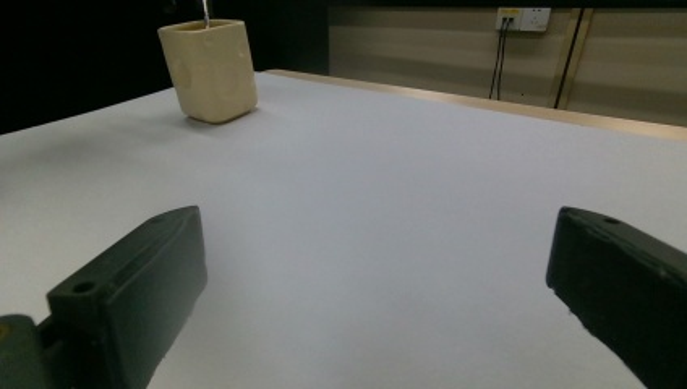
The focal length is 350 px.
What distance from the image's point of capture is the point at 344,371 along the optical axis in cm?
16.1

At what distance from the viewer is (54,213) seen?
11.40 inches

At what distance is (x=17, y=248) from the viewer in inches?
9.95

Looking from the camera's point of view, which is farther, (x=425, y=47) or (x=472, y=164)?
(x=425, y=47)

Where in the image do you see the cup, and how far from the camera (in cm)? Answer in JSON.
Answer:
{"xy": [209, 68], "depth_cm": 39.9}

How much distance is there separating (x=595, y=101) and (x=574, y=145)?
1208 mm

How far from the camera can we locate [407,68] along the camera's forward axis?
160.1 cm

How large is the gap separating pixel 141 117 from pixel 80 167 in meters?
0.14

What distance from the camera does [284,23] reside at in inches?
47.31

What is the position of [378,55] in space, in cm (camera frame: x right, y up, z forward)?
(16.8, 64.9, 165.3)

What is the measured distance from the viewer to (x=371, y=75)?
67.76 inches

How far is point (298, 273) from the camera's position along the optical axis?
21.5 centimetres

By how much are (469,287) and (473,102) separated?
0.38 meters

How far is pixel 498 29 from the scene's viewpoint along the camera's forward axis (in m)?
1.32

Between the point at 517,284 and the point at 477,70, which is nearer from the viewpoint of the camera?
the point at 517,284

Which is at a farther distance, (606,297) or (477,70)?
(477,70)

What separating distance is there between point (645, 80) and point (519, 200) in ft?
4.31

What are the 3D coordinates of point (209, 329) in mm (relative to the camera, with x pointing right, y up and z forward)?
(-70, -72, 185)
